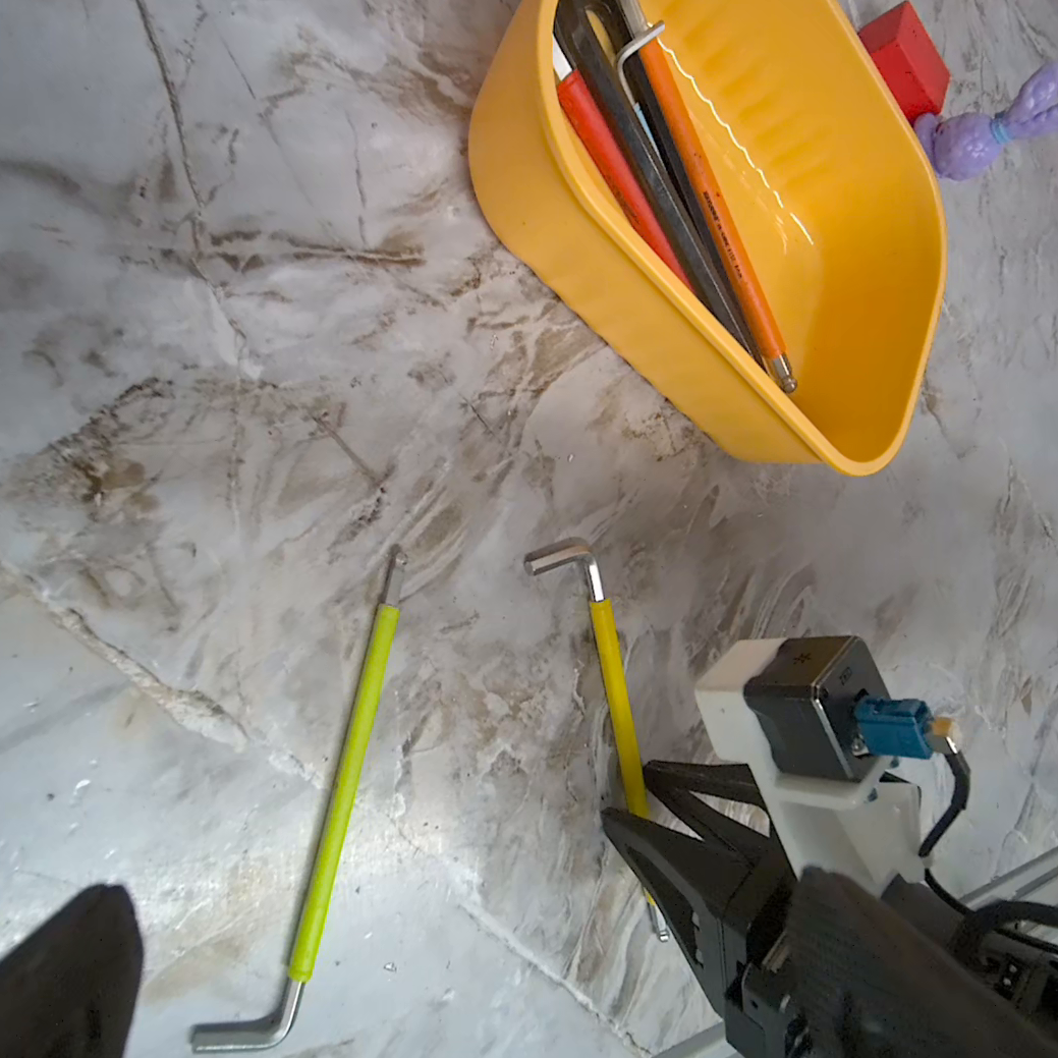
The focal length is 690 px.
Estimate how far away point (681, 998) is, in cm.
33.7
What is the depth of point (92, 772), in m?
0.204
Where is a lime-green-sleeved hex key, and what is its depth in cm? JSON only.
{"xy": [216, 1038], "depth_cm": 22.2}
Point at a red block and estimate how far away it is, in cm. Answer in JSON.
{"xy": [901, 49], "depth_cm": 39.1}
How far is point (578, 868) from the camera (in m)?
0.303
